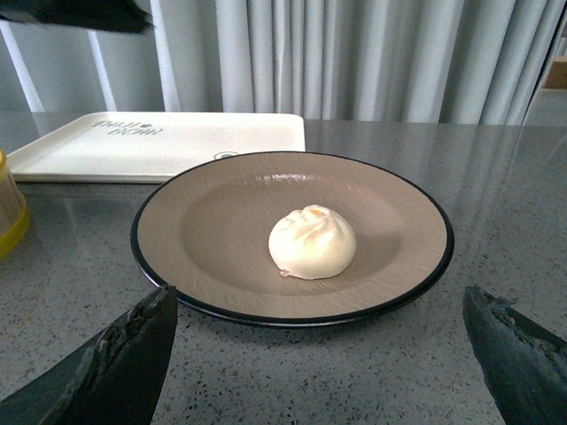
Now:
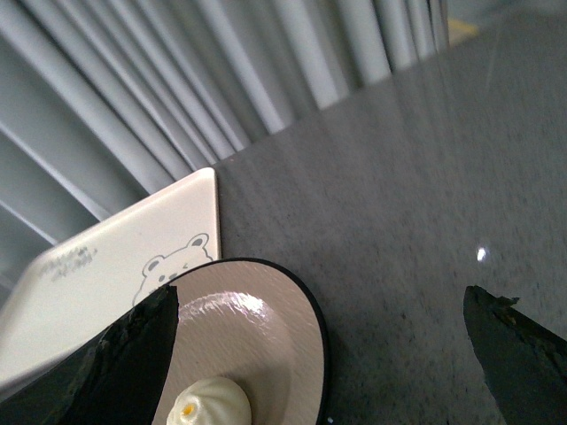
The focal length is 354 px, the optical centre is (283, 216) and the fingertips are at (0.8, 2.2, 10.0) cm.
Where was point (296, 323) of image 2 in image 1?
[409, 209]
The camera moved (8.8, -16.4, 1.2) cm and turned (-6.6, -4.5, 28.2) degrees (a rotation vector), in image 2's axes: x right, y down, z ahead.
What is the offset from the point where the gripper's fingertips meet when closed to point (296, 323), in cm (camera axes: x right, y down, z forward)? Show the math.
Match in image 1: (409, 209)
Lens distortion: small
With the camera's turn undone = (409, 209) rotated by (6.6, 4.5, -28.2) degrees = (413, 100)
Shift in y = 100 - 323 = -223 px
Pixels from centre = 100 - 216 = -116 px
Depth = (focal length * move down - pixels from centre * move ahead) / shift = (354 * (-16.4) - (-116) * 1.2) / (-223) = (-5805.6 - (-139.2)) / (-223) = -5666.4 / (-223) = 25.4 cm
Right of the camera = (x - centre x) * depth / focal length = (296 - 283) * 25.4 / 354 = 0.9 cm
Down from the camera = (y - centre y) * depth / focal length = (323 - 216) * 25.4 / 354 = 7.7 cm
From the fingertips = (right, down, depth) - fingertips = (0.9, 7.7, 25.4) - (0.8, 2.2, 10.0) = (0.1, 5.5, 15.4) cm
Would closing now pinch that exact spot? no
